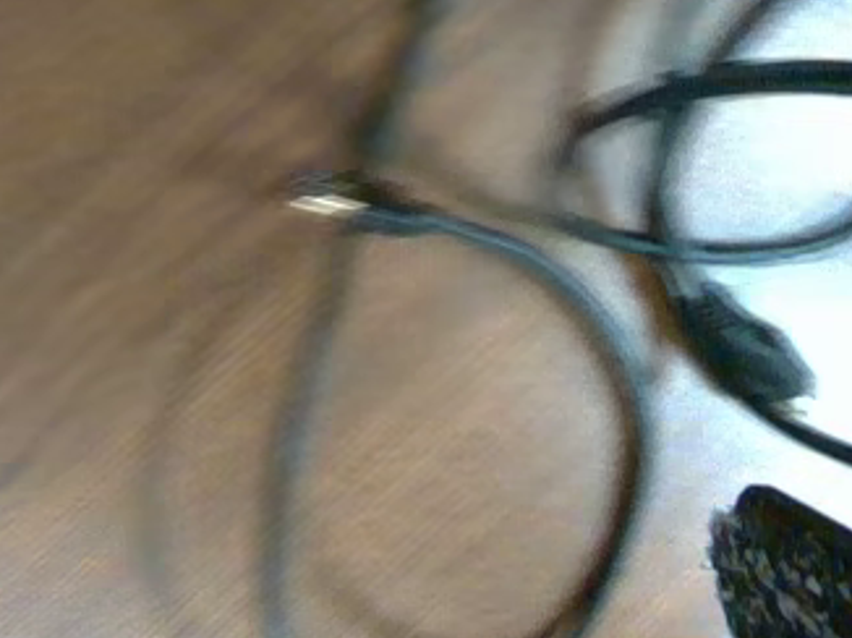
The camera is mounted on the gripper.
The remaining forward travel before the fingers are even with the small plug located at (740, 349) is 14.3 centimetres.
